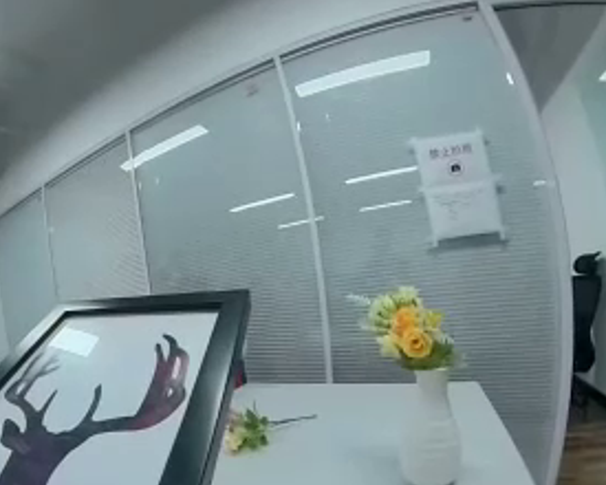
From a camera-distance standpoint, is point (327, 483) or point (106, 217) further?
point (106, 217)

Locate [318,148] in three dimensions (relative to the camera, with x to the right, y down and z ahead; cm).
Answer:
(8.6, -45.7, 175.7)

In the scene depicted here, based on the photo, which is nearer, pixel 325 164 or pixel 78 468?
pixel 78 468

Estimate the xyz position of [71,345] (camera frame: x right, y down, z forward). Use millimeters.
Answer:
(-117, 49, 137)

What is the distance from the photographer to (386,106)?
1.688m

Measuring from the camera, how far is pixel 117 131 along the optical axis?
217.4 cm

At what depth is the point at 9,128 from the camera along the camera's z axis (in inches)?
99.72

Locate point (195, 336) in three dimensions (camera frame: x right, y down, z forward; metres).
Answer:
(-0.048, 0.042, 0.145)

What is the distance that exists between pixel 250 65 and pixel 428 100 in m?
0.933

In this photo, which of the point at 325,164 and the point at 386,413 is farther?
the point at 325,164

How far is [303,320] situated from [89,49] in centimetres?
276.9

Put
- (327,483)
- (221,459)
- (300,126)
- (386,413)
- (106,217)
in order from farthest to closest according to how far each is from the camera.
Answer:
1. (106,217)
2. (300,126)
3. (386,413)
4. (221,459)
5. (327,483)

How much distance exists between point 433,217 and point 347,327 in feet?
2.030

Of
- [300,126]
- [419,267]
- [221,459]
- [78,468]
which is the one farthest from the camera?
[300,126]

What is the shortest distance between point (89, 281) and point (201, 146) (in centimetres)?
132.3

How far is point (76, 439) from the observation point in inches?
3.65

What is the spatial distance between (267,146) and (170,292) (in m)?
1.013

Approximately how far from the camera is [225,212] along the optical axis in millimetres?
1870

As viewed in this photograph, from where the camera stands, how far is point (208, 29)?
6.738 ft

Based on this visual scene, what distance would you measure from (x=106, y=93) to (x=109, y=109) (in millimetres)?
147

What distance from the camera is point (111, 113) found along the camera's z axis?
2240 millimetres

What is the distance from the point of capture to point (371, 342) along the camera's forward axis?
1.581 metres

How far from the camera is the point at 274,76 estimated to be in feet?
6.115
